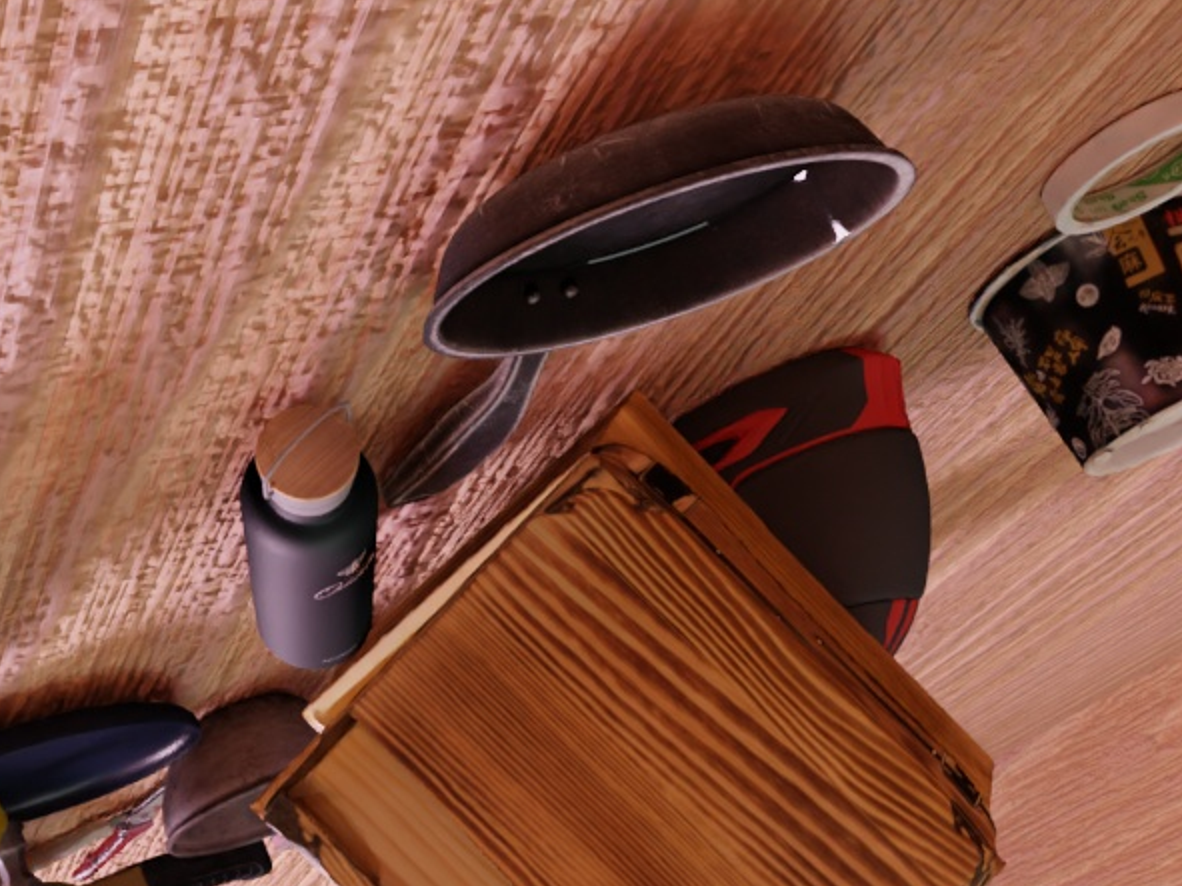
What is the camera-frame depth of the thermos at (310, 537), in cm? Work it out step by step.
Edges: (308, 404), (308, 670)
Physical span across the line of sight: about 12.2 cm
Span in the image = 670 - 404 = 266 px
Focal length: about 1840 px
Depth = focal length * physical span / span in the image = 1840 * 12.2 / 266 = 84.4 cm
